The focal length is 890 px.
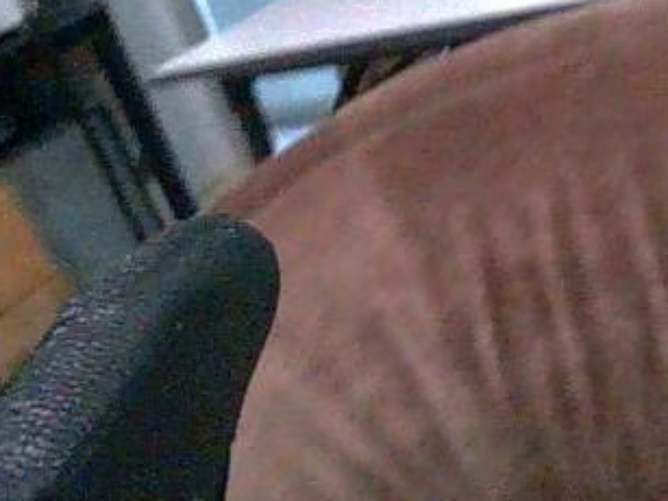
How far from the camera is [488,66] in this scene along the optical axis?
24.79 inches

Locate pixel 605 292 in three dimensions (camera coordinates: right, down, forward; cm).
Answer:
(17.9, 2.8, 56.8)

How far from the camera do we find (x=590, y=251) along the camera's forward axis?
0.570 m

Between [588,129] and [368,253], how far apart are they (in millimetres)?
171

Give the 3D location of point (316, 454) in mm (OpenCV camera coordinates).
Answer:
(-9, 131, 592)

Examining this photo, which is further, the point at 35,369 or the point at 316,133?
the point at 316,133

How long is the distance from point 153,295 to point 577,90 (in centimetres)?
54.7

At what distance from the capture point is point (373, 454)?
0.603m

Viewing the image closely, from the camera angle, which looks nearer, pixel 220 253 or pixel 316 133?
pixel 220 253

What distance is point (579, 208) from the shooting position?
1.877 feet

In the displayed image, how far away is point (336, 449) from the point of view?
59.5 centimetres

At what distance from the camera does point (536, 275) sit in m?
0.585

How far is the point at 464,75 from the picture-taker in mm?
635

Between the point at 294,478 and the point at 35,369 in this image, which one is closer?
the point at 35,369

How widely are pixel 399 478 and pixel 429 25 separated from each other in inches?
15.50

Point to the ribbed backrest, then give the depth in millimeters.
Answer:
(649,269), 554 millimeters

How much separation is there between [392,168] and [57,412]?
561 mm

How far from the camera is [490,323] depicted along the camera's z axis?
1.960 feet
